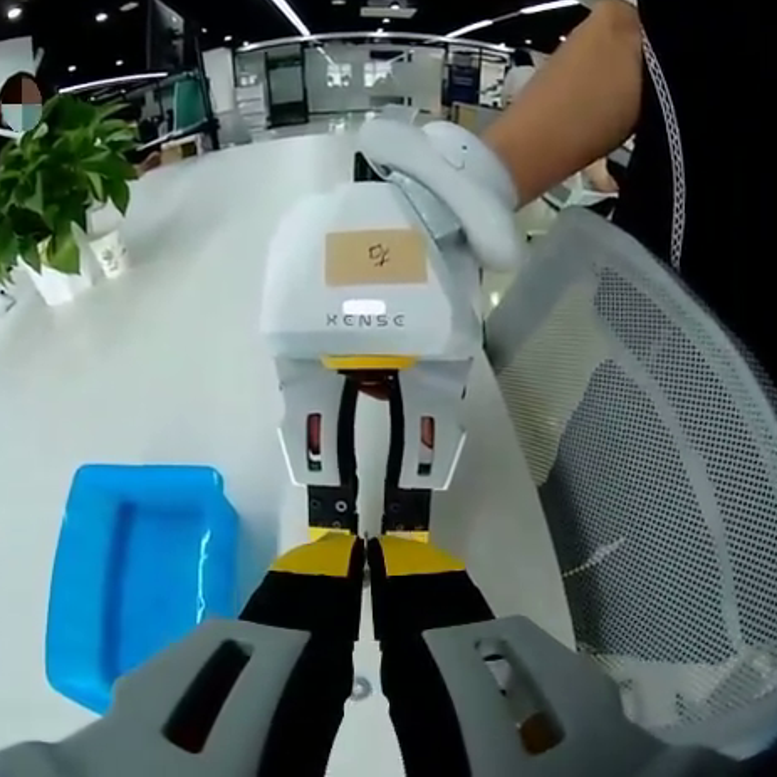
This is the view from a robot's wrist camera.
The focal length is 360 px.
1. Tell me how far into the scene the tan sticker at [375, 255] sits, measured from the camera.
It's about 8.6 centimetres away.
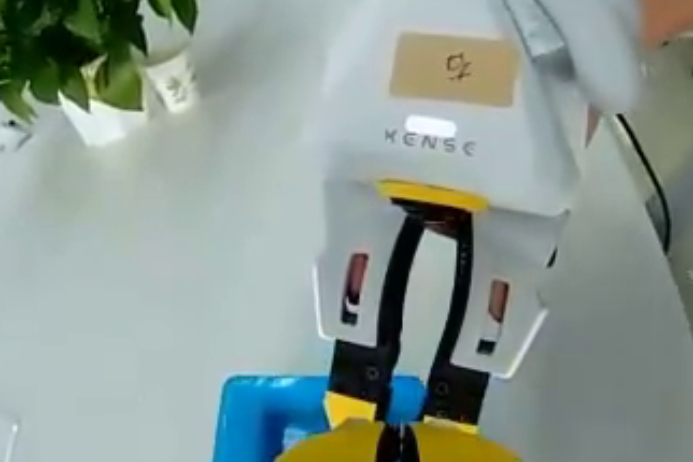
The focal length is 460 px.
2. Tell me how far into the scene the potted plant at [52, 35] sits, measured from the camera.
It's about 36.5 centimetres away.
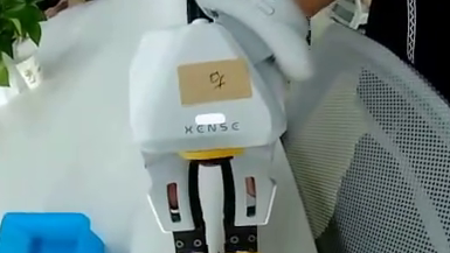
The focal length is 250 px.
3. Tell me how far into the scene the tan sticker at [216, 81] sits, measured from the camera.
It's about 8.5 centimetres away.
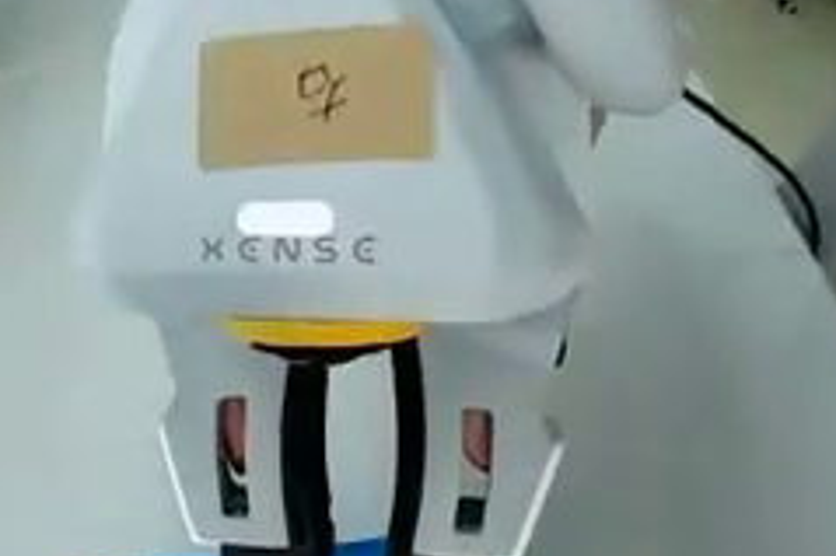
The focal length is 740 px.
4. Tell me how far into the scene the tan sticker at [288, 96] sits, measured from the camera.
It's about 7.6 centimetres away.
